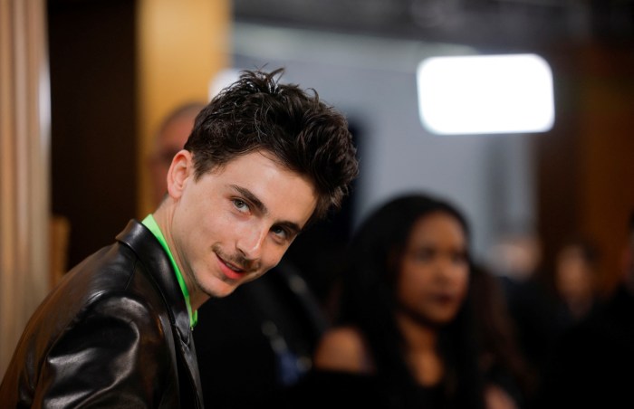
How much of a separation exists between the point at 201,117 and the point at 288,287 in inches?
131

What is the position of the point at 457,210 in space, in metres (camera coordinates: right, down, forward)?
(0.47, 0.02, 6.10)

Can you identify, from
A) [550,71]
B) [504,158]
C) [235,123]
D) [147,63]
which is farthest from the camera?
[504,158]

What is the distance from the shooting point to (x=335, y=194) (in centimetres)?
300

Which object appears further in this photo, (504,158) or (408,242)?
(504,158)

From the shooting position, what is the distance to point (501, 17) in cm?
1561

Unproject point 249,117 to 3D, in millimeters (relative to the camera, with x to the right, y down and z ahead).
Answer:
(-103, -134, 2783)

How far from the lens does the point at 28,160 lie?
13.0 feet

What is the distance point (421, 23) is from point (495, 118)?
1.52m

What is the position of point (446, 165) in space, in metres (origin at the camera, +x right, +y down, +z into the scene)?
(1.50, -0.46, 21.20)

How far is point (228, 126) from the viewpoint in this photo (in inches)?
109

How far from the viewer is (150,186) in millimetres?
5441

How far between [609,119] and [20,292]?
1219 centimetres

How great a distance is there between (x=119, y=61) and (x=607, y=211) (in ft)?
33.1

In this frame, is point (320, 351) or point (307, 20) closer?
point (320, 351)

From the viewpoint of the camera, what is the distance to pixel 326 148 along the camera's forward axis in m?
2.84

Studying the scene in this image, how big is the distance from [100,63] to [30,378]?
3008 mm

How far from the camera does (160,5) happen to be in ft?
19.1

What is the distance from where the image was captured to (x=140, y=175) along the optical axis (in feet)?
18.4

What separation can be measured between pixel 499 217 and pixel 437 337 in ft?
49.5

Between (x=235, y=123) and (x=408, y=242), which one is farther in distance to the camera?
(x=408, y=242)

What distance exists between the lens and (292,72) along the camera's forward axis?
749 inches

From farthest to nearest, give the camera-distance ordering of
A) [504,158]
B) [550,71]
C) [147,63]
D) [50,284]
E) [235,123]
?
[504,158], [550,71], [147,63], [50,284], [235,123]
